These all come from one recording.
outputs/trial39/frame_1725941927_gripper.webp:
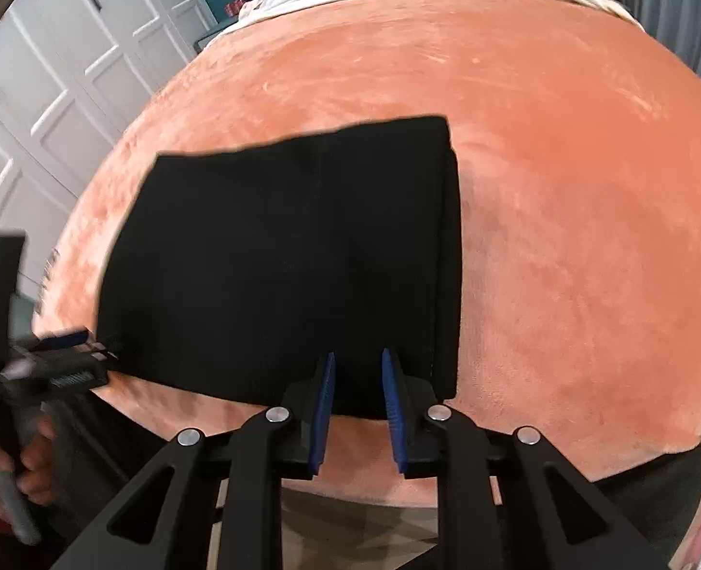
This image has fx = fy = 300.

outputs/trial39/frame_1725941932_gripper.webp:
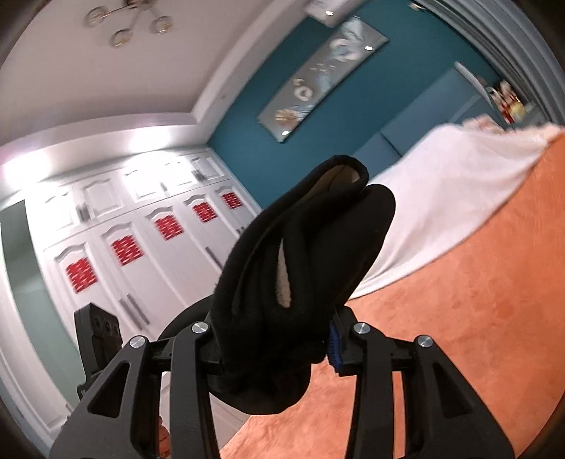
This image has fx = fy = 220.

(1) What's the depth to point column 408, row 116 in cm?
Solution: 126.9 cm.
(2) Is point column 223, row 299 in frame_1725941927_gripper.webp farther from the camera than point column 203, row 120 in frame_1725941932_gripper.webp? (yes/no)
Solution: No.
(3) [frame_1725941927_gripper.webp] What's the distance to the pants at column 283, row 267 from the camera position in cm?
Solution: 16.8 cm.
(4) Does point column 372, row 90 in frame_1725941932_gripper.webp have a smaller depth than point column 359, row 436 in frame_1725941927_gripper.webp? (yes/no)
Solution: No.
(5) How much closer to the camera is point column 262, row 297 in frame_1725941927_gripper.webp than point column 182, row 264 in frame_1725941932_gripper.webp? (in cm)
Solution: 128.2 cm.
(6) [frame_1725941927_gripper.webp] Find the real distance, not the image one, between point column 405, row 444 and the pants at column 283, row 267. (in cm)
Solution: 12.2 cm.
